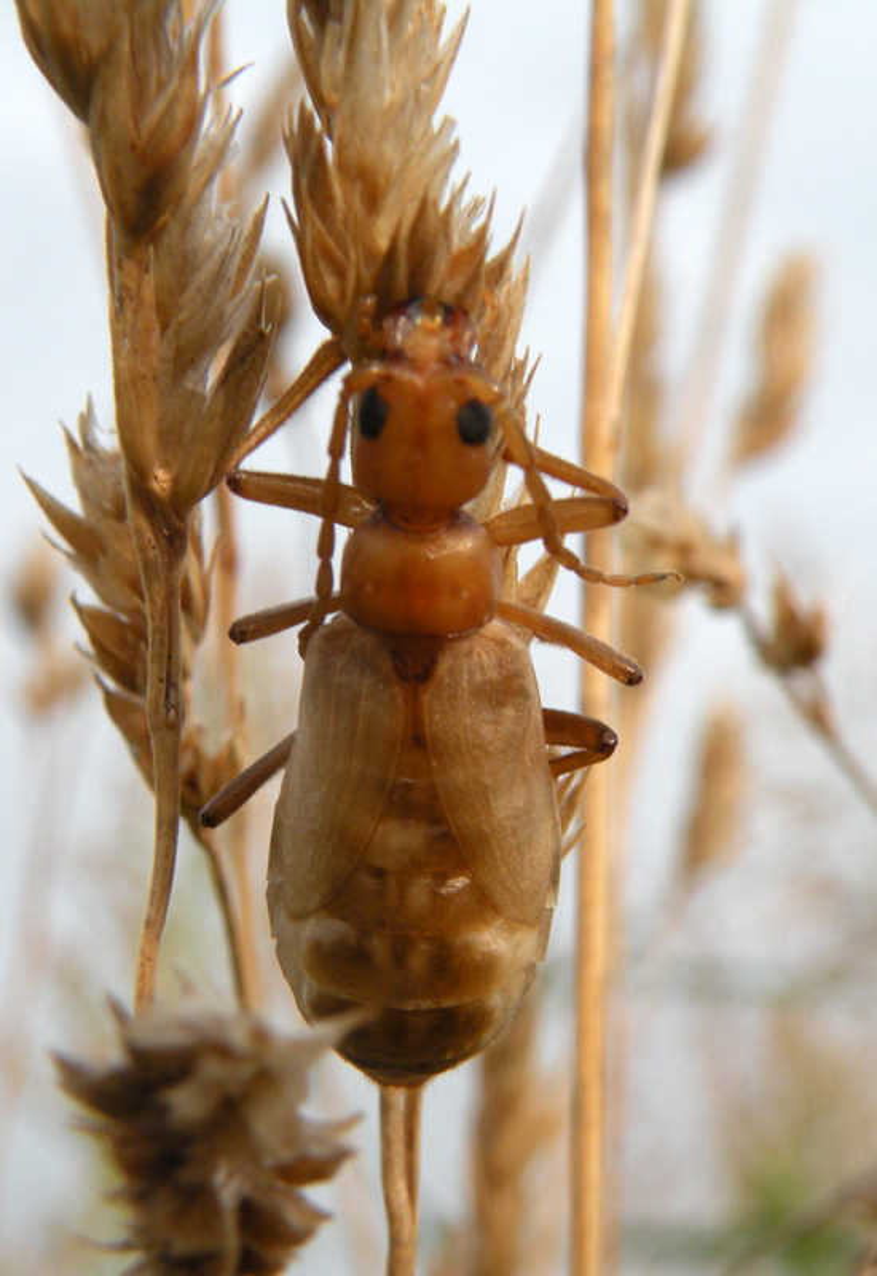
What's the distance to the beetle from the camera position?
31 millimeters
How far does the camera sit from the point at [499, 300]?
30 millimeters
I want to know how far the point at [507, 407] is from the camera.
31 millimeters
